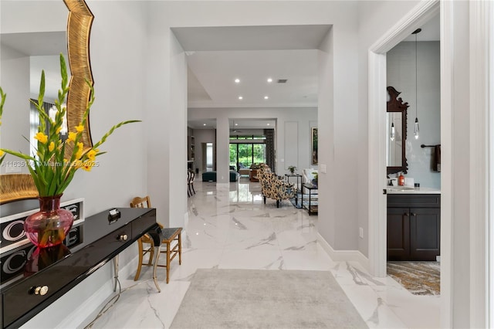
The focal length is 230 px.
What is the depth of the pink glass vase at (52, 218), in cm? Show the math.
Endpoints: (49, 196), (49, 247)
True size ≈ 27.0 cm
Size in the image = 247 − 196 = 51 px
Distance from the camera = focal length × true size / size in the image = 230 × 27.0 / 51 = 121.8 cm
